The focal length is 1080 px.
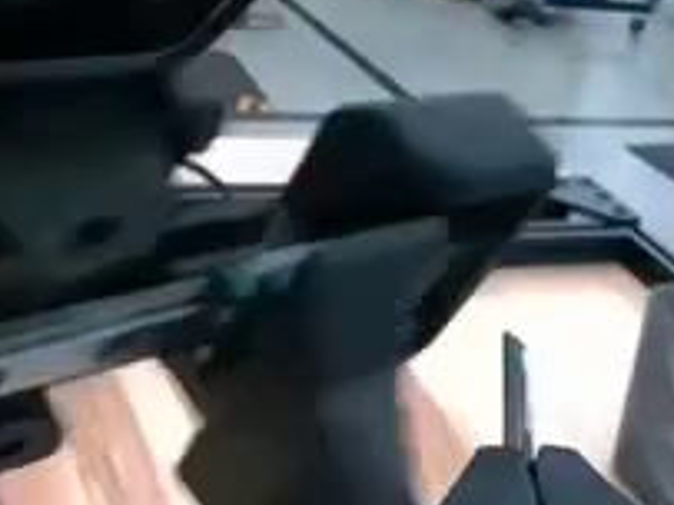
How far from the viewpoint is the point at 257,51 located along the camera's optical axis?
3.606m

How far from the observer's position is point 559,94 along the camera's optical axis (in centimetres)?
378.1

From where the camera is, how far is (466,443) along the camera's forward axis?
47.0 centimetres

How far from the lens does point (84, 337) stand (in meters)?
0.151

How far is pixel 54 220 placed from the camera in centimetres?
14.1

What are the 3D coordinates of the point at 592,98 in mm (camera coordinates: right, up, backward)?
(912, 544, -3810)

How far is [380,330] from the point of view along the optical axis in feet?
0.516

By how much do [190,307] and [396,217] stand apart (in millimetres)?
38

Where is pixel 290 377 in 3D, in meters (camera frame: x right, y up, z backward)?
(-0.006, -0.018, -0.159)

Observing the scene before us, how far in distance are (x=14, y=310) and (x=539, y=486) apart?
0.081m

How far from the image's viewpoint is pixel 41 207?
0.140 m

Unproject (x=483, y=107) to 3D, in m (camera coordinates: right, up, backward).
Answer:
(0.026, 0.025, -0.190)

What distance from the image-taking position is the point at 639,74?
4.242 meters

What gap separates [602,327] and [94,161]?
48.0cm

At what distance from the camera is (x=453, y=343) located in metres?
0.545
